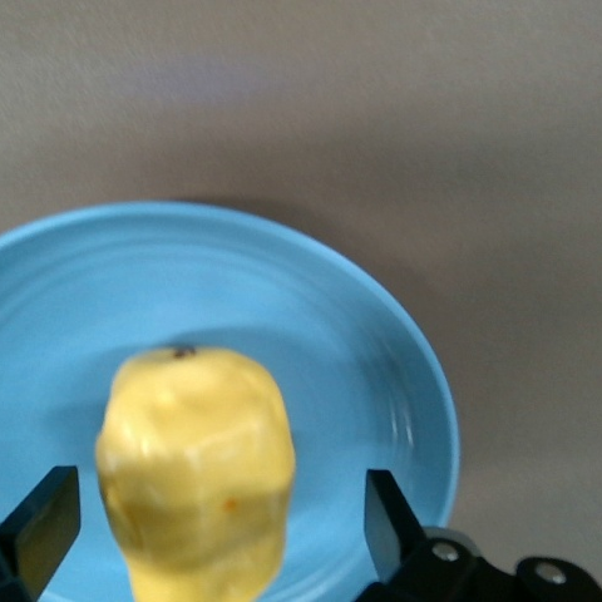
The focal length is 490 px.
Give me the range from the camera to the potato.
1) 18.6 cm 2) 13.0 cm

2

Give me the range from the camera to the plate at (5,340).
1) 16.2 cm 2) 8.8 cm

1

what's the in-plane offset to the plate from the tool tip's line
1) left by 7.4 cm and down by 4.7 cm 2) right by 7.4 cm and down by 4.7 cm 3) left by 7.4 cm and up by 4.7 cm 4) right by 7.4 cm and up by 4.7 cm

3

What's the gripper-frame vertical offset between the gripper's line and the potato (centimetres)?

Up by 1.8 cm.

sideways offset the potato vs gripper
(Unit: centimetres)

Left by 0.7 cm.

